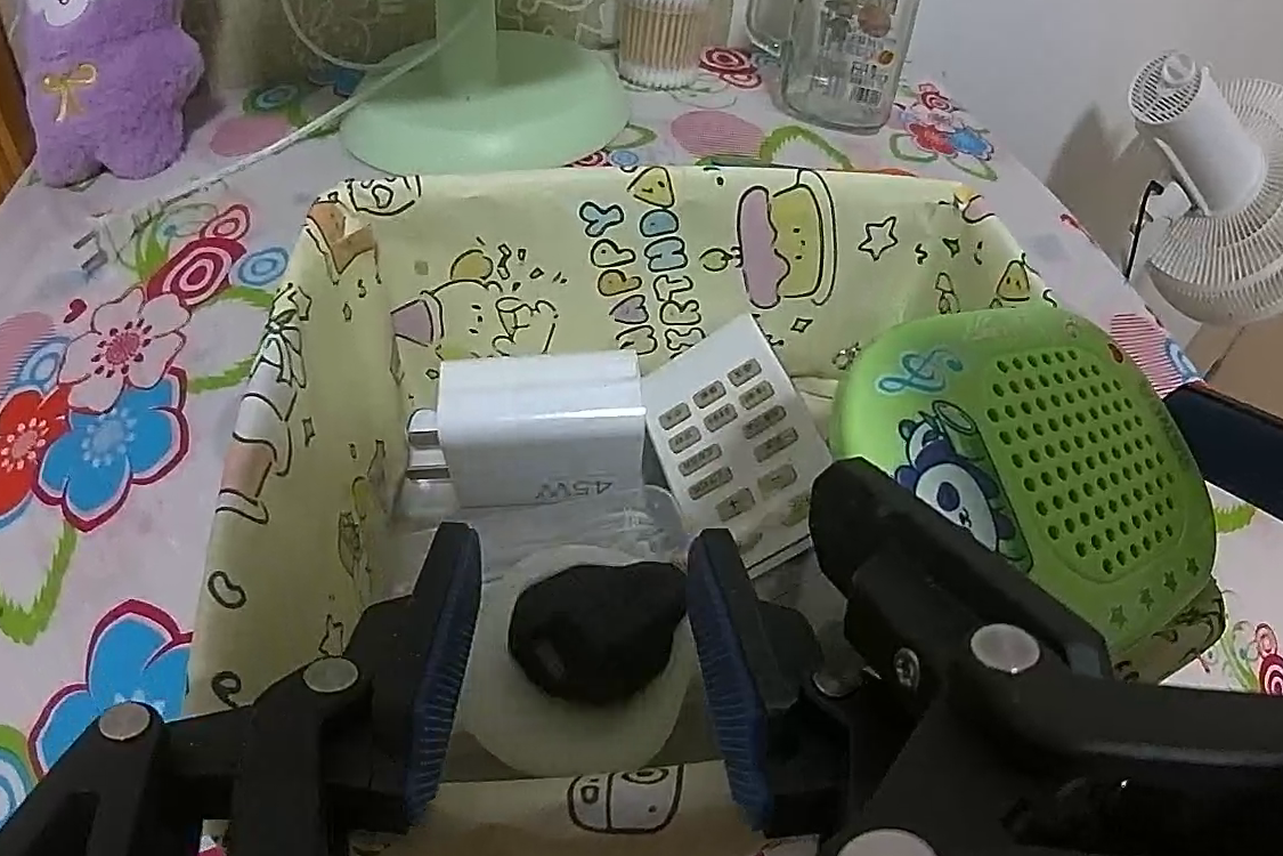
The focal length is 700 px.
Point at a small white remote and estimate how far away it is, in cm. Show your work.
Pixel: (736, 438)
Endpoints: (666, 478), (807, 408)
Apparent size = √((807 − 666)² + (478 − 408)²) = 157 px
Physical size ≈ 4.4 cm
Depth = focal length × physical size / apparent size = 700 × 4.4 / 157 = 19.6 cm
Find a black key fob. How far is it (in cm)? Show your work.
Pixel: (597, 630)
Endpoints: (507, 639), (674, 633)
Apparent size = √((674 − 507)² + (639 − 633)²) = 167 px
Physical size ≈ 2.9 cm
Depth = focal length × physical size / apparent size = 700 × 2.9 / 167 = 12.2 cm
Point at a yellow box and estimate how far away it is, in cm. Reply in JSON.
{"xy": [331, 364], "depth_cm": 16.4}
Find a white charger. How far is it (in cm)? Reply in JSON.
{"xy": [541, 431], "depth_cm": 18.7}
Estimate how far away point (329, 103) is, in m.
0.424
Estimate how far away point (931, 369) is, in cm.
11.2
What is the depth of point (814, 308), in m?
0.214
